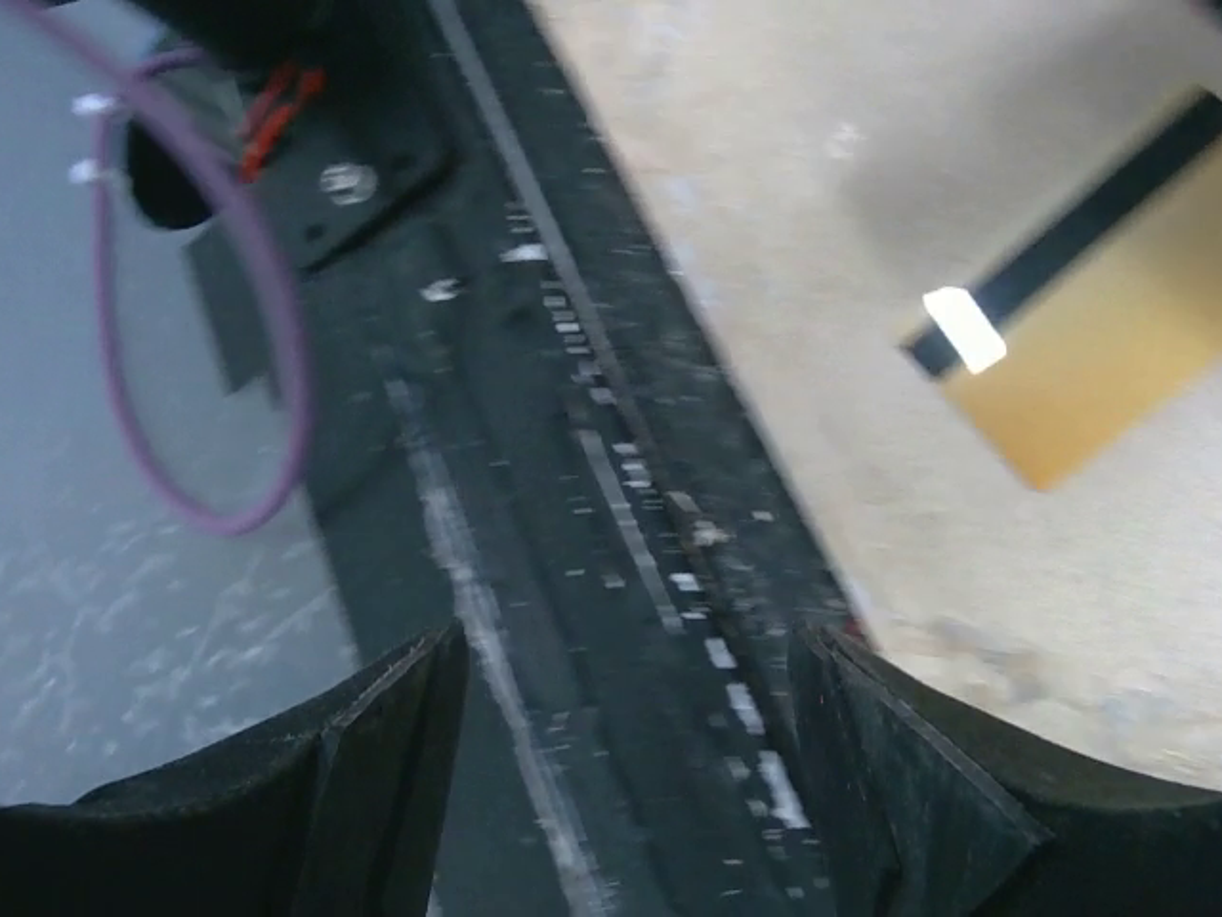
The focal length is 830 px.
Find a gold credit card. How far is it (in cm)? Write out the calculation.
Pixel: (1211, 230)
Edge pixels: (1077, 201), (1205, 367)
Size in pixels = √((1205 − 1077)² + (367 − 201)²) = 210 px
Real size ≈ 4.7 cm
Distance = focal length × real size ÷ size in pixels = 830 × 4.7 ÷ 210 = 18.6 cm
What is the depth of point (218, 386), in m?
0.298
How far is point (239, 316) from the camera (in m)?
0.296
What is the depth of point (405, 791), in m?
0.116
